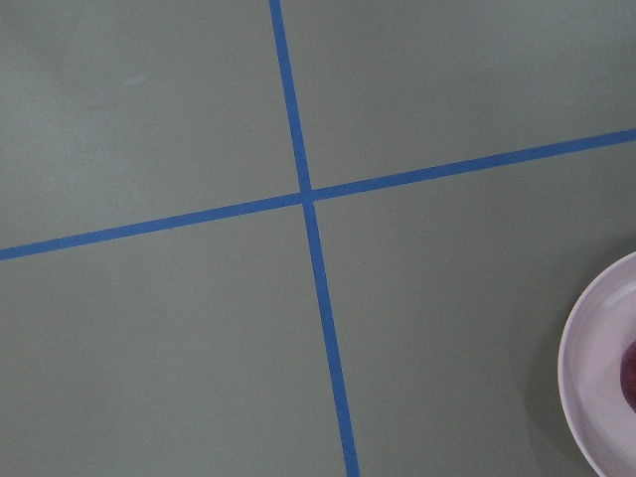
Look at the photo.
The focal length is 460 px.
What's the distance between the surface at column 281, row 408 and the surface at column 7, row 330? 10.0 in
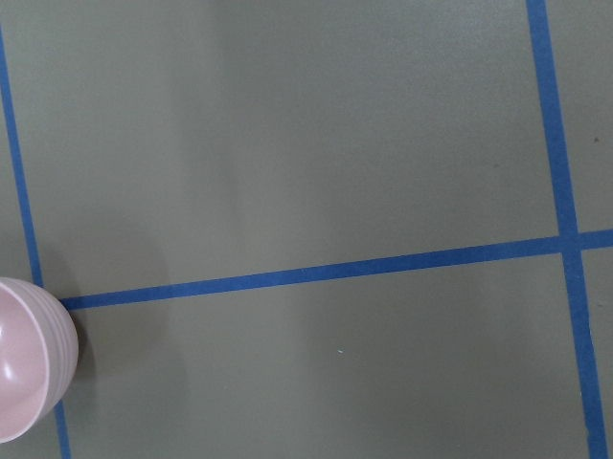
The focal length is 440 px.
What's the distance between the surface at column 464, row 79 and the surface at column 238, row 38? 6.1 in
